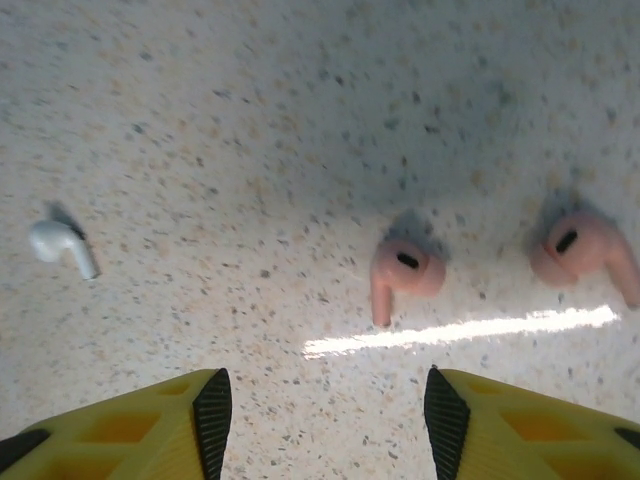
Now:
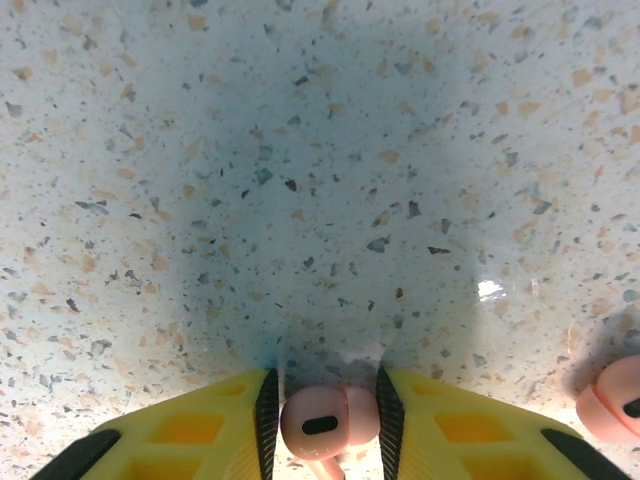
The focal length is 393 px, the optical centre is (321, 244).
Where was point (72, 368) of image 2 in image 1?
[192, 208]
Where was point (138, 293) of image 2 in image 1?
[239, 154]
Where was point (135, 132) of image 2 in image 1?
[254, 48]
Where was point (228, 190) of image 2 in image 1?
[301, 84]
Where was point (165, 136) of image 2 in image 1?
[269, 49]
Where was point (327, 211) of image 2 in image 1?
[360, 99]
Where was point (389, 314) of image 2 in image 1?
[396, 177]
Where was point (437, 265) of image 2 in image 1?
[430, 140]
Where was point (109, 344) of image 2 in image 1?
[217, 191]
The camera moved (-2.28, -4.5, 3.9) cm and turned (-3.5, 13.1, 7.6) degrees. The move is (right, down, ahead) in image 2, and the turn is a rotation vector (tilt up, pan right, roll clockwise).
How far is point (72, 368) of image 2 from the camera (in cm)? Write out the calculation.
Match in image 1: (192, 208)
Lens distortion: small
Corrected for the turn = (192, 208) rotated by (3.5, -13.1, -7.6) degrees = (75, 204)
Shift in y = 204 - 368 = -164 px
Pixels from centre = 204 - 244 = -40 px
Depth = (focal length * move down - pixels from centre * move ahead) / shift = (393 * (-4.5) - (-40) * 3.9) / (-164) = (-1768.5 - (-156)) / (-164) = -1612.5 / (-164) = 9.8 cm
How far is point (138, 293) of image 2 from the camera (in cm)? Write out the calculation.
Match in image 1: (239, 154)
Lens distortion: small
Corrected for the turn = (239, 154) rotated by (3.5, -13.1, -7.6) degrees = (122, 139)
Shift in y = 139 - 293 = -154 px
Pixels from centre = 139 - 244 = -105 px
Depth = (focal length * move down - pixels from centre * move ahead) / shift = (393 * (-4.5) - (-105) * 3.9) / (-154) = (-1768.5 - (-409.5)) / (-154) = -1359 / (-154) = 8.8 cm
